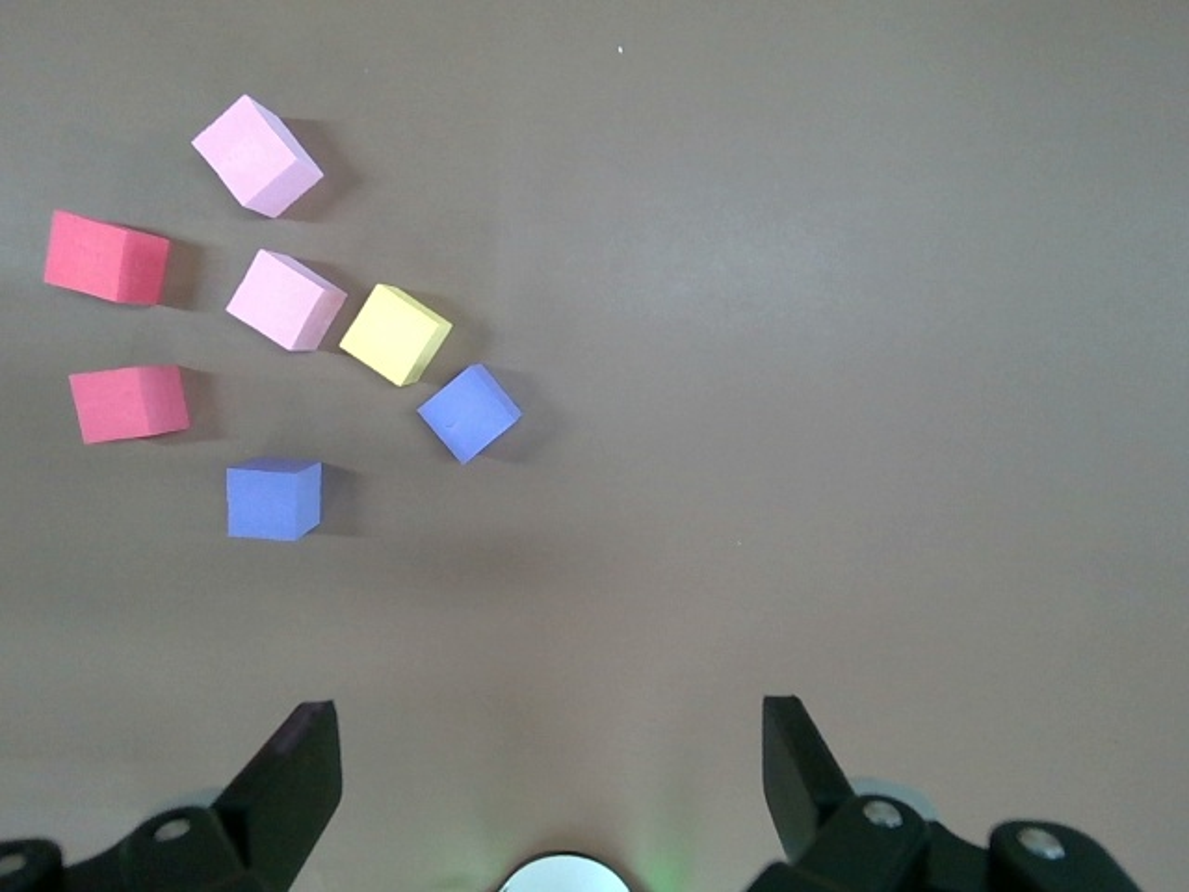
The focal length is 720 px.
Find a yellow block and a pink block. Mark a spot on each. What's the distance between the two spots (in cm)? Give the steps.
Yellow block: pixel (394, 335), depth: about 59.5 cm
Pink block: pixel (283, 298), depth: about 59.1 cm
Difference across the image: about 9.7 cm
Depth difference = 59.5 - 59.1 = 0.4 cm
Straight-line distance = sqrt(difference across the image^2 + depth difference^2) = sqrt(9.7^2 + 0.4^2) = 9.7 cm
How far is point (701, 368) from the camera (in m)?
0.658
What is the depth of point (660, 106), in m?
0.623
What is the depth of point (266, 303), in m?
0.592
